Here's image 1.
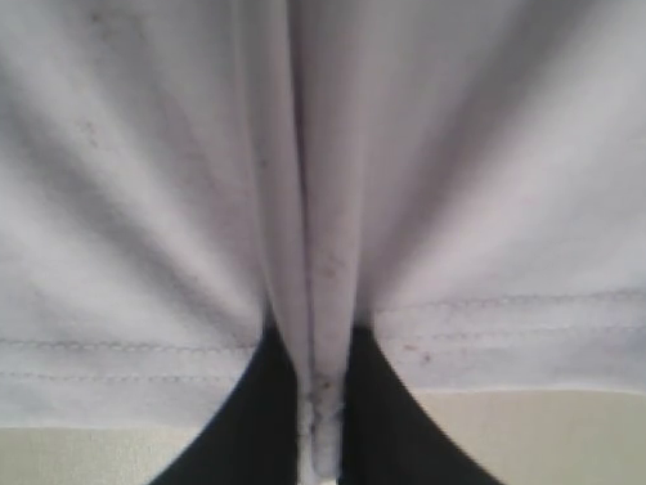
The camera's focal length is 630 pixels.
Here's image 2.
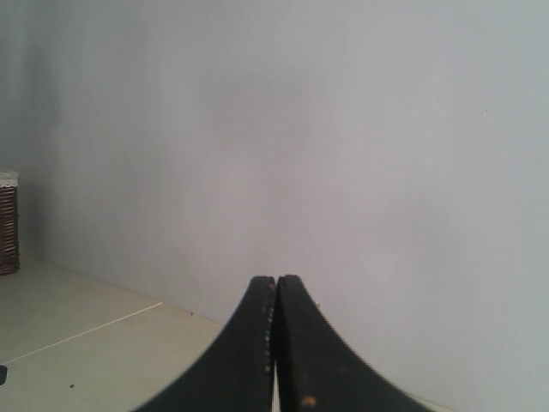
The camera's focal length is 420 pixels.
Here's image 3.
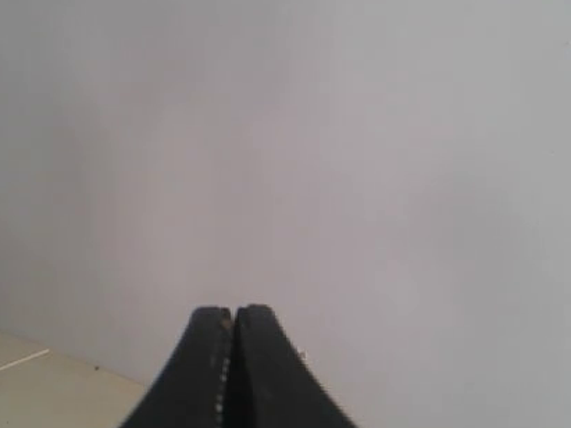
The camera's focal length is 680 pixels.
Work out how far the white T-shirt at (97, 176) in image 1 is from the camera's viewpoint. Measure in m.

0.10 metres

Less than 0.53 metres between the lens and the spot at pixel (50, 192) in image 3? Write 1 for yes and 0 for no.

0

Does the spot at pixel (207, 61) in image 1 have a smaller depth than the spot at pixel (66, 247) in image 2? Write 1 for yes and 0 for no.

1

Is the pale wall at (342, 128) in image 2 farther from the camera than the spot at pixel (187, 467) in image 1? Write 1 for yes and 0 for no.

1

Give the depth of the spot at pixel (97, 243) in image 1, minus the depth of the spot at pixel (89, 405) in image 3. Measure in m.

-0.87 metres

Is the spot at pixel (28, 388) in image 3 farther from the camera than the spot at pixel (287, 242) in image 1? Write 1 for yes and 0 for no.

1

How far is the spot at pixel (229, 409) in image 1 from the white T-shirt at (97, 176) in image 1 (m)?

0.04 metres

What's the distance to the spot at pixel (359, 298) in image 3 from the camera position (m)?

0.85 metres

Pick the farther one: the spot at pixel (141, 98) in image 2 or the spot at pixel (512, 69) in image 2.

the spot at pixel (141, 98) in image 2

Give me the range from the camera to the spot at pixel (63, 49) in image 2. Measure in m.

1.21 metres

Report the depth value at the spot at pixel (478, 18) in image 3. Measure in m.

0.71 metres

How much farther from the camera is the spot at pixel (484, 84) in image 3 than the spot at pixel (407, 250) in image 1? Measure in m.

0.62 metres

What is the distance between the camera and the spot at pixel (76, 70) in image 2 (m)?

1.20 metres

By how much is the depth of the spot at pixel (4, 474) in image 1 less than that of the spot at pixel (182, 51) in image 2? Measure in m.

0.84 metres

